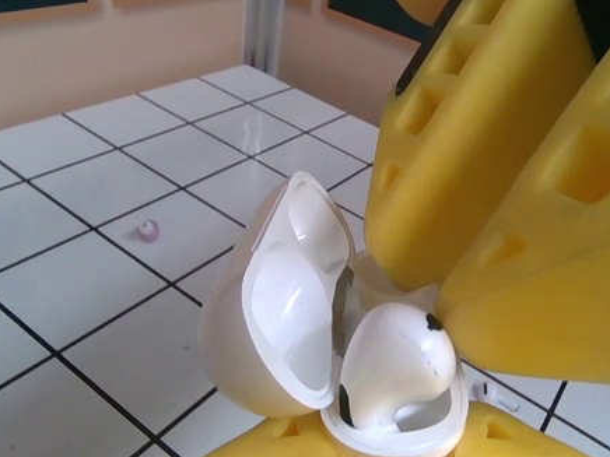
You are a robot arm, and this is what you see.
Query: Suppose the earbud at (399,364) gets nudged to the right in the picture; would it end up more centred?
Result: no
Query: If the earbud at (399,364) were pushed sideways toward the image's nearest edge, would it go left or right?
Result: right
